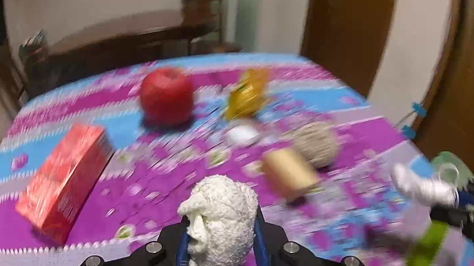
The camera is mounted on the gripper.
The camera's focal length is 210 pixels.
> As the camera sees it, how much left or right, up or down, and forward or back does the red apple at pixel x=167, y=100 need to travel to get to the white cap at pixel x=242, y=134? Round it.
9 cm to the right, 4 cm down and 3 cm forward
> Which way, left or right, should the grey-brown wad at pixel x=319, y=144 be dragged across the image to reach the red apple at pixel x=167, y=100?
left
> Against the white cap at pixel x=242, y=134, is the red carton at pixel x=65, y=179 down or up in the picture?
down
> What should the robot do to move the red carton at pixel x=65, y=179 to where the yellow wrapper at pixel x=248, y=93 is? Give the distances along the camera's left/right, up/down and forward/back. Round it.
18 cm to the right, 10 cm up and 12 cm forward
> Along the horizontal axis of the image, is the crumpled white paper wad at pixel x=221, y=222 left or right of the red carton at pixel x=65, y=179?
right
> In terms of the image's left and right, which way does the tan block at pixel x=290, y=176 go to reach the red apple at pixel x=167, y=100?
left
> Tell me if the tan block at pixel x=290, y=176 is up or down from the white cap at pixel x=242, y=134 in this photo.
down
